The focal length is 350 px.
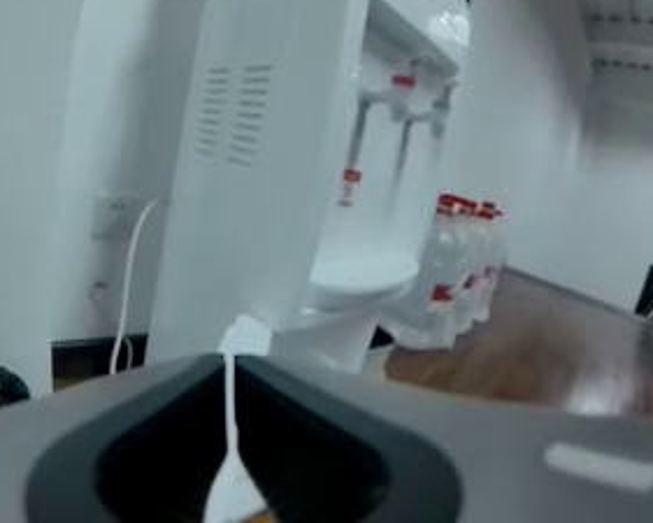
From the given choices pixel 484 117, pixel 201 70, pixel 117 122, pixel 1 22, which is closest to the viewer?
pixel 1 22

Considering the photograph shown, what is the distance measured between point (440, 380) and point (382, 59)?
3.173 feet

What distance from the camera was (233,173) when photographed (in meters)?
0.38

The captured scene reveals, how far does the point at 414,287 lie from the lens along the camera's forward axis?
1177 mm

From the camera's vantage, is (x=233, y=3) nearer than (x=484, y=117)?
Yes

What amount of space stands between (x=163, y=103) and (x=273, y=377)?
23.36 inches

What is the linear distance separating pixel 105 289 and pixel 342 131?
556 millimetres

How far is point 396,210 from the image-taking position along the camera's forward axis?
0.50 metres

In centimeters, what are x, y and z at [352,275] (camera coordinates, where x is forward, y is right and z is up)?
(41.6, 2.9, -1.6)

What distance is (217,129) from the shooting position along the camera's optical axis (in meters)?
0.39

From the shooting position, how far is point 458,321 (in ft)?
4.42

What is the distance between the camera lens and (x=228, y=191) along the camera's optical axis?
384 millimetres

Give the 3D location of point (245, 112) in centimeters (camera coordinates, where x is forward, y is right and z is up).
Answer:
(35.3, -8.3, 16.3)

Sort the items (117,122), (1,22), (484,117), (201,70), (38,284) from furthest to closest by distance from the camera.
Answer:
(484,117), (117,122), (201,70), (38,284), (1,22)

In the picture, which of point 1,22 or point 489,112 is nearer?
point 1,22

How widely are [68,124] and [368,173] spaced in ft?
1.55

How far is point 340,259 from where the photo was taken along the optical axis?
1.433 ft

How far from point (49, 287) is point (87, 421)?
0.36 m

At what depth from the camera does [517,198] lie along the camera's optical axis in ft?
7.68

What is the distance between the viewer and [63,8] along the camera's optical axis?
0.695ft

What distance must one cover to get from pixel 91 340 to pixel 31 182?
1.542 feet

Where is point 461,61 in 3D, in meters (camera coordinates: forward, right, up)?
(0.455, 0.205, 0.265)

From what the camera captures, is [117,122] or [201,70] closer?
[201,70]
